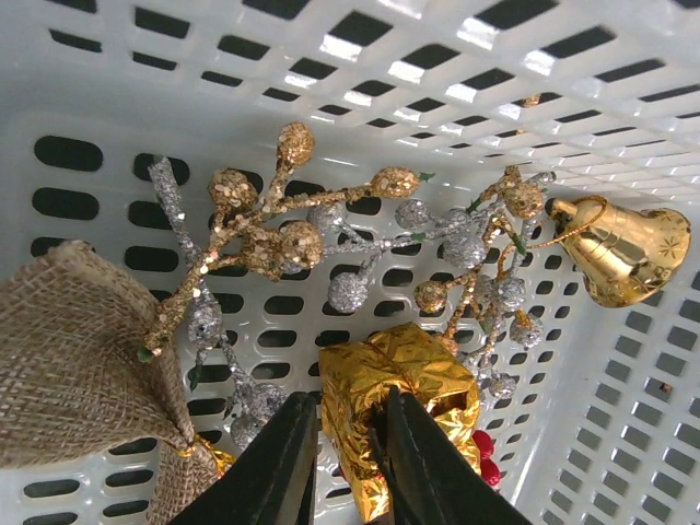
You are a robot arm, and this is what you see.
Tell me the end-effector-frame translation to the gold bell.

right 8 centimeters, then up 2 centimeters, then forward 5 centimeters

How far across, left or right, is the white basket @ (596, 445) from the jaws?

right 10 centimeters

What left-right and up-down translation of the end effector aligns it with the burlap sack, leaving depth alone?

left 5 centimeters, then up 2 centimeters

Could you estimate how far the gold foil gift ornament @ (401, 356) is from the fingertips of the gripper?

~2 centimeters

